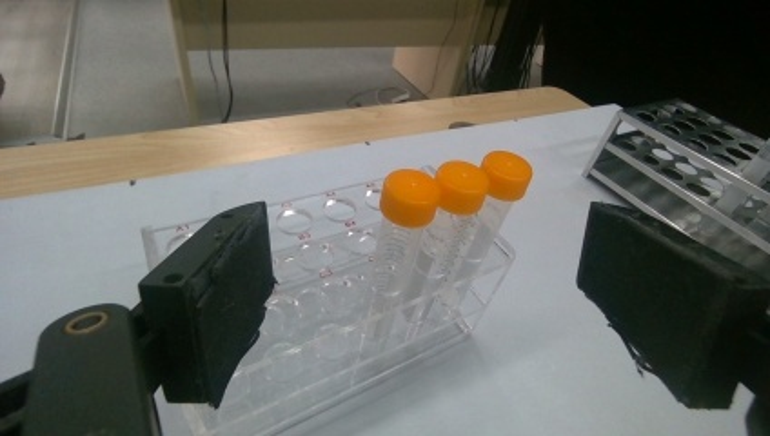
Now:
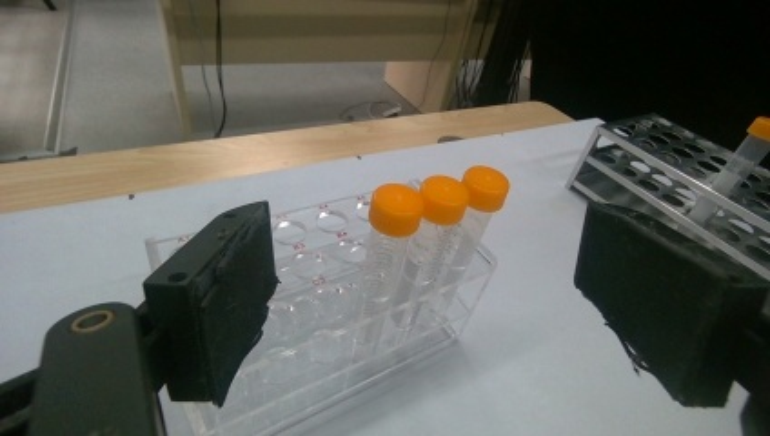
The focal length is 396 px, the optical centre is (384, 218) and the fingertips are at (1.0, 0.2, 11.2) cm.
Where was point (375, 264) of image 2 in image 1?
[385, 256]
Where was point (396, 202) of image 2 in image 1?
[410, 190]
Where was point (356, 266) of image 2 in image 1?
[366, 257]
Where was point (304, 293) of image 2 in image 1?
[310, 285]
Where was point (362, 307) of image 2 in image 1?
[371, 302]
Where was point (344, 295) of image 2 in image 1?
[352, 288]
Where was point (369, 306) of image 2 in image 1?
[379, 300]
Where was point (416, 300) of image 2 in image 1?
[429, 294]
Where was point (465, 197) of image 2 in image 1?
[485, 184]
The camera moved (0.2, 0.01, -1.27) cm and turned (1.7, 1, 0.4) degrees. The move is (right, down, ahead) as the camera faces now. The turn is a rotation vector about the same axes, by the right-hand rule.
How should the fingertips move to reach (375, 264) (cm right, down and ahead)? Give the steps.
Same point in image 1: (385, 256)
Lens distortion: small
Without the rotation = (385, 256) rotated by (-1.7, -1, -0.4) degrees = (378, 268)
Disparity in y = 268 - 264 = 4 px, too small to triangulate
Depth by eye ≈ 16.7 cm
Right of the camera = (x - centre x) * depth / focal length = (375 - 384) * 16.7 / 396 = -0.4 cm
Down from the camera = (y - centre y) * depth / focal length = (264 - 218) * 16.7 / 396 = 1.9 cm
Offset = (right, down, depth) - fingertips = (-0.4, 1.9, 16.7) - (1.0, 0.2, 11.2) = (-1.4, 1.7, 5.5) cm
Between the fingers? no
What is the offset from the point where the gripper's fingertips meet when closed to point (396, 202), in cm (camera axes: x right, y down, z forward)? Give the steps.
Same point in image 1: (410, 190)
Lens distortion: small
Without the rotation = (410, 190) rotated by (-1.7, -1, -0.4) degrees = (403, 202)
Disparity in x = 403 - 396 = 7 px, too small to triangulate
Depth by eye ≈ 15.0 cm
Right of the camera = (x - centre x) * depth / focal length = (396 - 384) * 15.0 / 396 = 0.5 cm
Down from the camera = (y - centre y) * depth / focal length = (202 - 218) * 15.0 / 396 = -0.6 cm
Offset = (right, down, depth) - fingertips = (0.5, -0.6, 15.0) - (1.0, 0.2, 11.2) = (-0.5, -0.8, 3.8) cm
Between the fingers? no
